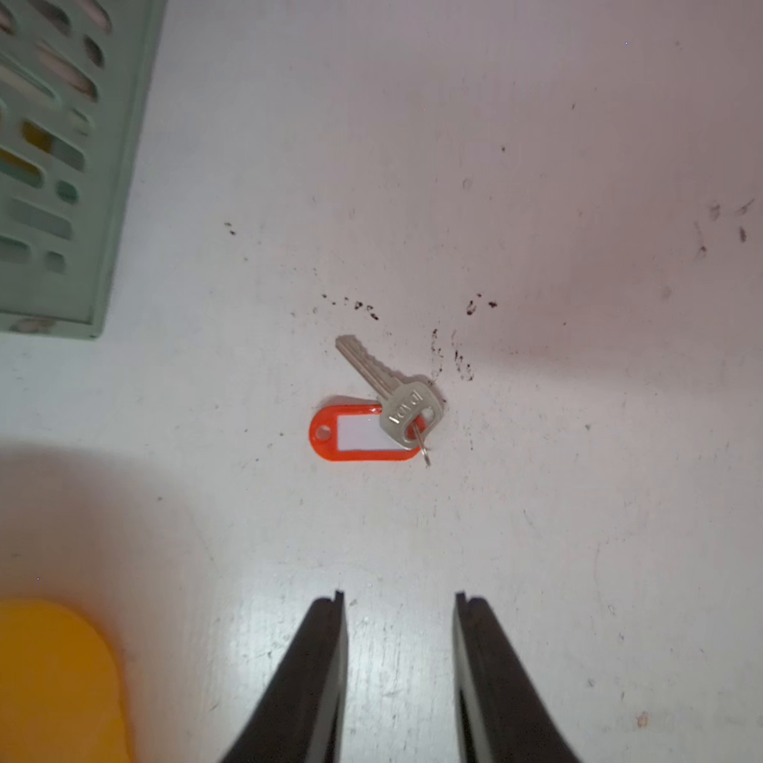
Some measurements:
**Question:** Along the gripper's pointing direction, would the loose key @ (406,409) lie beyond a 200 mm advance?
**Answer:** Nope

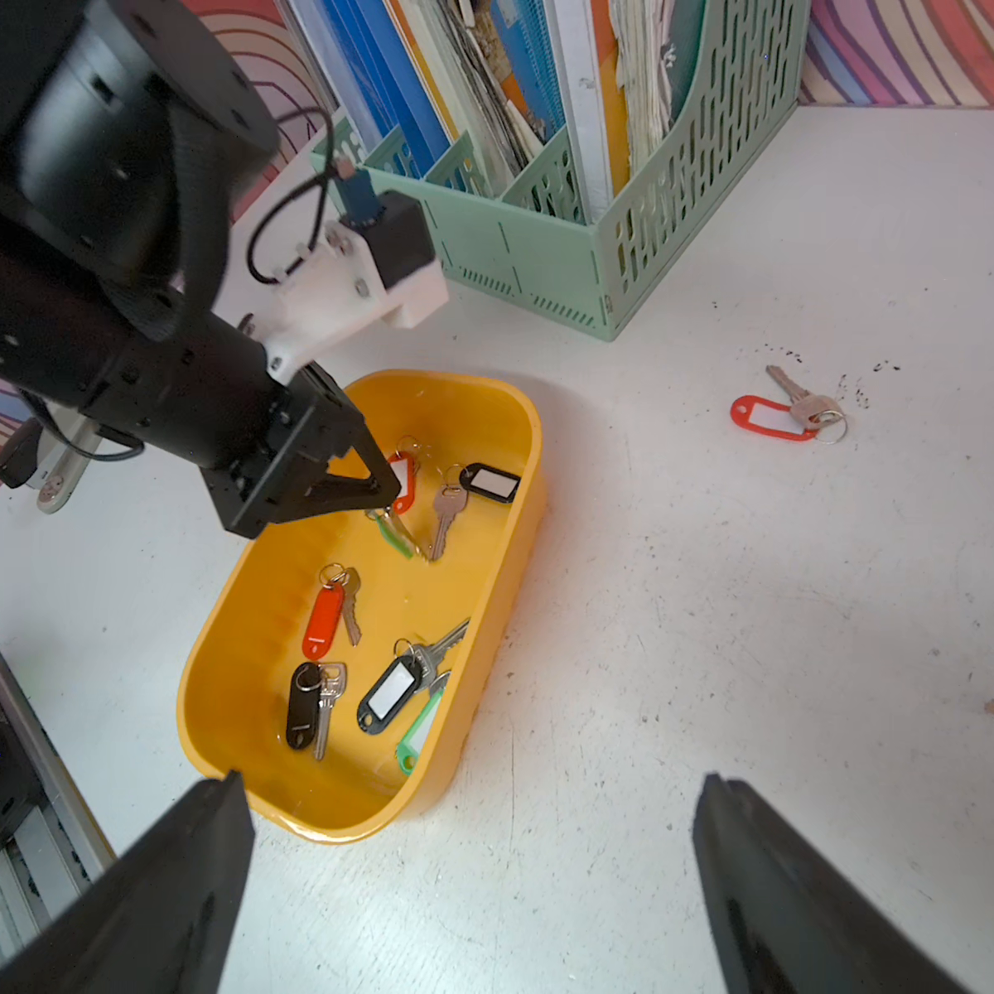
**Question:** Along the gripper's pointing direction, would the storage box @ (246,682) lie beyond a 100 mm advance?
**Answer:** Yep

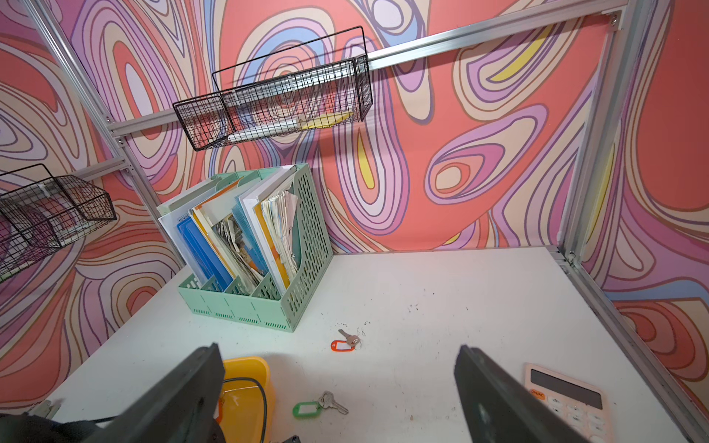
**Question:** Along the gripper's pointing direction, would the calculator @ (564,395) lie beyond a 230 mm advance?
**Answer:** Nope

